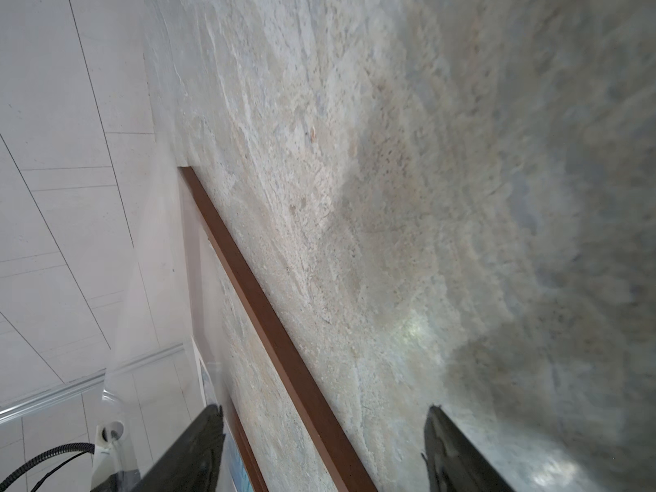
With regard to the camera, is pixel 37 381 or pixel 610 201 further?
pixel 37 381

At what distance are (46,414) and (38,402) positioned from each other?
4.2cm

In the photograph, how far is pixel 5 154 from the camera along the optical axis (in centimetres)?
42.4

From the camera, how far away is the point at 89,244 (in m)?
0.587

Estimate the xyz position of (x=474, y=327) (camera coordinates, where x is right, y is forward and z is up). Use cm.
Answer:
(4.8, 8.9, -2.5)

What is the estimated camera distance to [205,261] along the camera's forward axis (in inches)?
14.97

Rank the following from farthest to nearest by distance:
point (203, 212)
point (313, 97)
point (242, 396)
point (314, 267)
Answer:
point (242, 396), point (203, 212), point (314, 267), point (313, 97)

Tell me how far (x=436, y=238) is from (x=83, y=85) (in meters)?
0.564

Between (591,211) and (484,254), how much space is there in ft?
0.084

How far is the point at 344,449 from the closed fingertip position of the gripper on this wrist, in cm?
9.9

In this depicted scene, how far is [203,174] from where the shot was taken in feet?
0.989

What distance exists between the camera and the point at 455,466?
0.066 m

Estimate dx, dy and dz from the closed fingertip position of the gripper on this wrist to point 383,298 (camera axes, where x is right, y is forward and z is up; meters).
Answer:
(0.026, 0.030, 0.034)

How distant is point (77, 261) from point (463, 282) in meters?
0.776

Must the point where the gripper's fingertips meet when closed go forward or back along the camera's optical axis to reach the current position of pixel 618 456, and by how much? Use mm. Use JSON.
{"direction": "back", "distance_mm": 26}

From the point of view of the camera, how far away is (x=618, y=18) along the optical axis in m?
0.056

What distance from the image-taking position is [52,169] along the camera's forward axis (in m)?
0.469

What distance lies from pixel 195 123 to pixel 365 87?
239 mm

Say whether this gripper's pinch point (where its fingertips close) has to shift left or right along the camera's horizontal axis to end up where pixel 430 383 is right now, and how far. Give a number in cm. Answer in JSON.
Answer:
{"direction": "right", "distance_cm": 4.3}

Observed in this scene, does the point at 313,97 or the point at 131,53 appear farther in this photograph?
the point at 131,53

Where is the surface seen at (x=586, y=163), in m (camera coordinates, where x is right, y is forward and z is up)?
(0.057, 0.062, 0.017)

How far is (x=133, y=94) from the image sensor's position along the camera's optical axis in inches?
18.22

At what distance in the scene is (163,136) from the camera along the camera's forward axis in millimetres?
424

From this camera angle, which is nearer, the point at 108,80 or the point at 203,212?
the point at 203,212

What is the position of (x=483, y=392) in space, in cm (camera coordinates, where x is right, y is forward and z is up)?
(5.3, 9.0, -4.7)

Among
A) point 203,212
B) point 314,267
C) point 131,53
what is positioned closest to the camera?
point 314,267

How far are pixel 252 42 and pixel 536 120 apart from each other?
15.8cm
